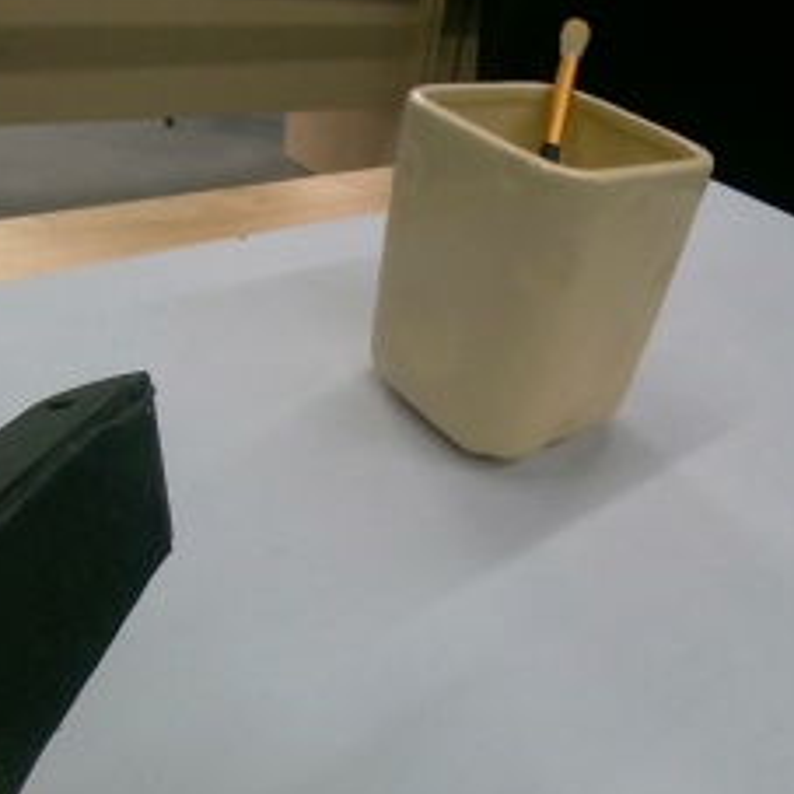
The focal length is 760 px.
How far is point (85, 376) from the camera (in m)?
0.277
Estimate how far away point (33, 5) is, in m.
1.294
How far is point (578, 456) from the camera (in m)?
0.290
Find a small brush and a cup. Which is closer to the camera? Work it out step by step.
Small brush: at (557, 120), depth ≈ 27.7 cm
Cup: at (529, 243), depth ≈ 22.0 cm
Compare the depths: 22.0 < 27.7
Closer to the camera: cup
